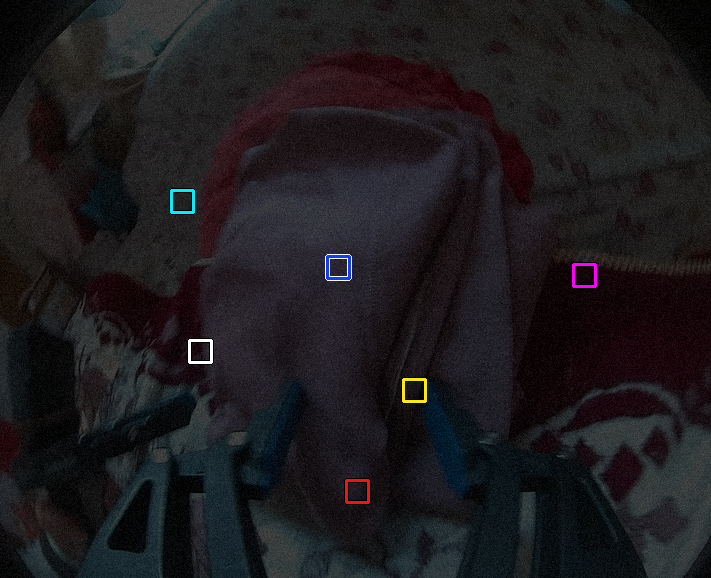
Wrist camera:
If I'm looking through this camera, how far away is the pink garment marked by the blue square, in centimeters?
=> 12 centimeters
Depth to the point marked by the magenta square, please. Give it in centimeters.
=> 14 centimeters
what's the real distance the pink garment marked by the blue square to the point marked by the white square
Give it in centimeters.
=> 20 centimeters
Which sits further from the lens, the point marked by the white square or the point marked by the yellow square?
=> the point marked by the white square
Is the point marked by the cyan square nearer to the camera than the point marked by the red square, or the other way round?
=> the point marked by the red square
